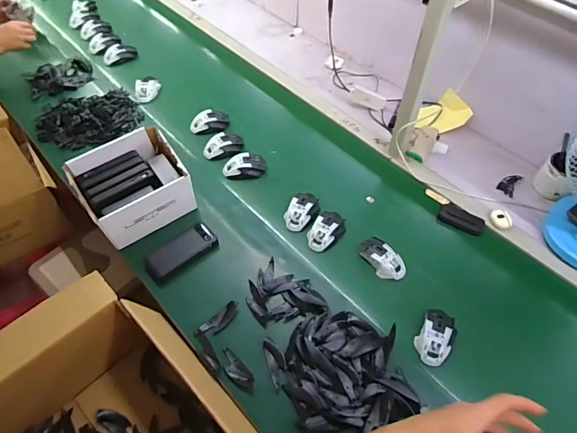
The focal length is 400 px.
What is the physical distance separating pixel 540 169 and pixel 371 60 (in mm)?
673

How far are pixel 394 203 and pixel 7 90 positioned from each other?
1295mm

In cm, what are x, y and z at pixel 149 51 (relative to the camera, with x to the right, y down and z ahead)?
(-50.0, -59.4, 145.7)

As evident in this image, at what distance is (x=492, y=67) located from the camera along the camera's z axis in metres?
1.025

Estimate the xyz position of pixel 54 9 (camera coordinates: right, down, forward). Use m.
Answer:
(-0.994, -0.878, 1.730)

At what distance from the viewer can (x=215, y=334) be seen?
807 millimetres

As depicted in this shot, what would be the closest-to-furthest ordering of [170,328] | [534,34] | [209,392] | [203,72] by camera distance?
[209,392]
[170,328]
[534,34]
[203,72]

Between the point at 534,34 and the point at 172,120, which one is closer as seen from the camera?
the point at 534,34

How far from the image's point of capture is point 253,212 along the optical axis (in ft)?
3.326

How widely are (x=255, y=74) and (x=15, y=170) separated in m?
0.760

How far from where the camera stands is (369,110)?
4.116ft

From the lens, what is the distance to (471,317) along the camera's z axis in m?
0.851

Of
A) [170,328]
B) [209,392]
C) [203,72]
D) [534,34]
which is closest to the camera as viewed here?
[209,392]

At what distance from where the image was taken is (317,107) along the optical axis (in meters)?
1.249

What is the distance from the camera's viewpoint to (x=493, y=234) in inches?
37.80

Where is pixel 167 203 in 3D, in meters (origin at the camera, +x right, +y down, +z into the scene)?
(-0.285, -0.031, 0.952)

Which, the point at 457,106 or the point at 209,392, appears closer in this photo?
the point at 209,392

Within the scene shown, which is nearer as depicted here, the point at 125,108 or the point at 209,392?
the point at 209,392

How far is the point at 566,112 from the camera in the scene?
0.971 metres

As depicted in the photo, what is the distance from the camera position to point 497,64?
3.315ft

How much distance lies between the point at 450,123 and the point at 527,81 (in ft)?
0.771

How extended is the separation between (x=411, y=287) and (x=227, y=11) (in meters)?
1.334

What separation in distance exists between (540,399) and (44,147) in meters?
1.365
